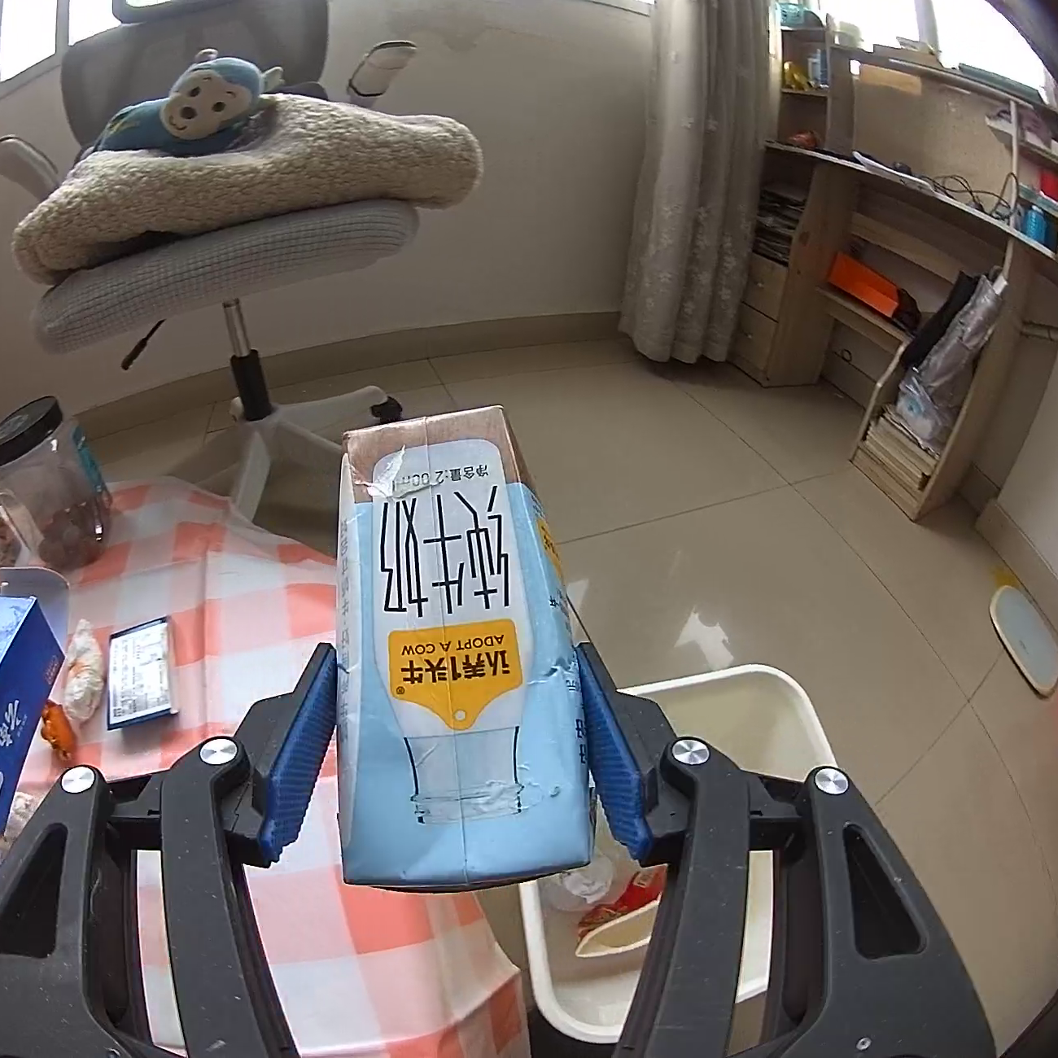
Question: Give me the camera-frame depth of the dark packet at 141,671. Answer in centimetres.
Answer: 30.6 centimetres

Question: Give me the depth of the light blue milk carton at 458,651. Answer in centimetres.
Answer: 10.3 centimetres

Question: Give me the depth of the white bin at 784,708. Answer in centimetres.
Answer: 29.6 centimetres

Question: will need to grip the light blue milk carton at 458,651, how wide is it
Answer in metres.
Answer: 0.050 metres

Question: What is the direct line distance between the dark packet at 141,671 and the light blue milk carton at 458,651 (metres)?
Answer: 0.320 metres

